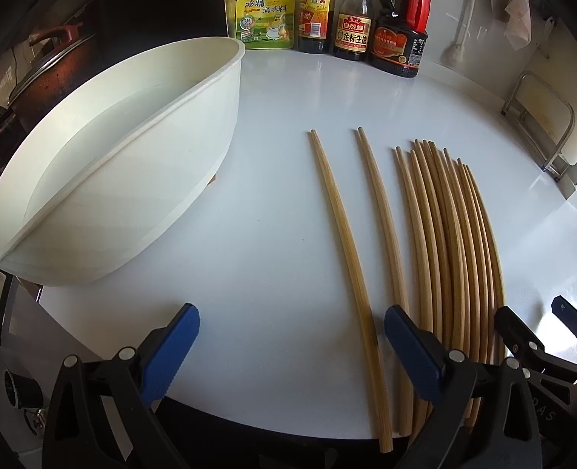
From where this photo was taken, how far away is the point at x=118, y=164? Give it in centimeters. Roughly is fine. The camera is 7cm from the point at x=118, y=164.
How far is the point at x=370, y=194 from where the picture was taken? Give it in centimeters. Roughly is fine. Depth: 16cm.
Does the point at x=394, y=127 lie beyond 10cm of the camera? yes
Can you tell how far the point at x=171, y=259 is from the camera? Give it in centimeters. Roughly is fine. That's 13cm.
what depth is the point at x=353, y=83 at
Give it in centimeters. Roughly is fine. Roughly 27cm from the viewpoint.
